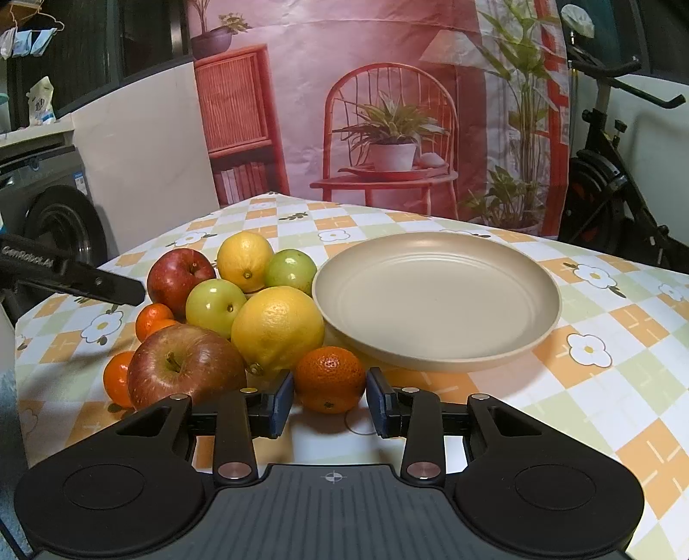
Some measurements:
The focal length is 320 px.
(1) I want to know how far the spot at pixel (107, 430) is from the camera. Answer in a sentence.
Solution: The estimated depth of the spot at pixel (107, 430) from the camera is 0.061 metres.
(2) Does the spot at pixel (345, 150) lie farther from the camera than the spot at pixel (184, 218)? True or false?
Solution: false
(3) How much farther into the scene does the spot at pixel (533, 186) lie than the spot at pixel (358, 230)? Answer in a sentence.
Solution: The depth of the spot at pixel (533, 186) exceeds that of the spot at pixel (358, 230) by 0.509 metres.
